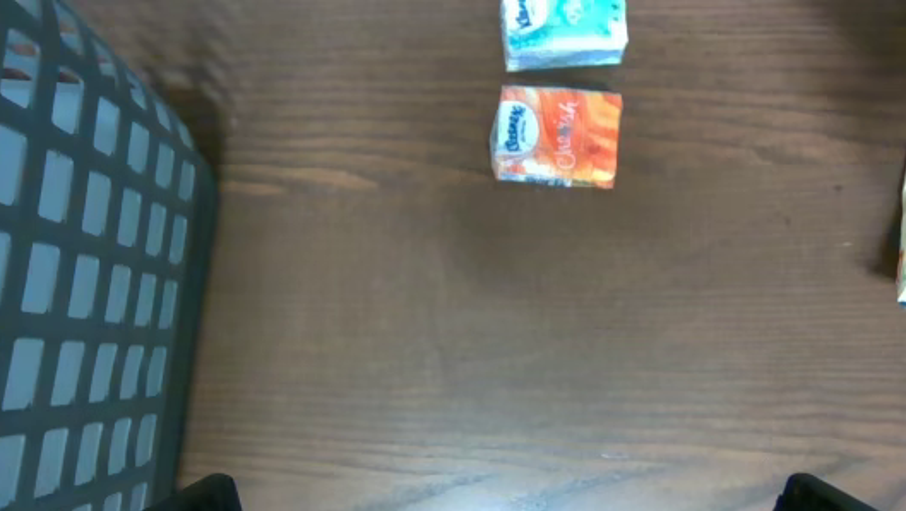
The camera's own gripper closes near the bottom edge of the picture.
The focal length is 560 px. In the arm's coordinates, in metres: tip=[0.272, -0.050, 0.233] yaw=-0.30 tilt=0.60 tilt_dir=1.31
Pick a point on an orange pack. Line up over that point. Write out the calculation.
Orange pack: pixel (557, 126)
Where the gripper would land: (511, 423)
Error right in the picture ~ 0.027 m
Error up in the picture ~ 0.175 m
Picture right, in the arm's axes = (cos(yaw), sin(yaw)) = (cos(-0.30), sin(-0.30)) = (0.955, -0.296)
Picture up, in the arm's axes = (-sin(yaw), cos(yaw)) = (0.296, 0.955)
Move = error right * picture right + error up * picture up = 0.027 * (0.955, -0.296) + 0.175 * (0.296, 0.955) = (0.078, 0.159) m
Goal = tip + move = (0.272, -0.050) + (0.078, 0.159) = (0.350, 0.109) m
Length of the move = sqrt(0.078**2 + 0.159**2) = 0.177 m
Lined up before the move (within 0.02 m)? 0.177 >= 0.02, so no
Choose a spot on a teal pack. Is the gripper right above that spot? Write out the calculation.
Teal pack: pixel (560, 33)
Where the gripper would land: (511, 423)
Error right in the picture ~ 0.029 m
Error up in the picture ~ 0.232 m
Picture right, in the arm's axes = (cos(yaw), sin(yaw)) = (cos(-0.30), sin(-0.30)) = (0.955, -0.296)
Picture up, in the arm's axes = (-sin(yaw), cos(yaw)) = (0.296, 0.955)
Move = error right * picture right + error up * picture up = 0.029 * (0.955, -0.296) + 0.232 * (0.296, 0.955) = (0.096, 0.213) m
Goal = tip + move = (0.272, -0.050) + (0.096, 0.213) = (0.368, 0.163) m
Length of the move = sqrt(0.096**2 + 0.213**2) = 0.234 m
Lined up (within 0.02 m)? 0.234 >= 0.02, so no
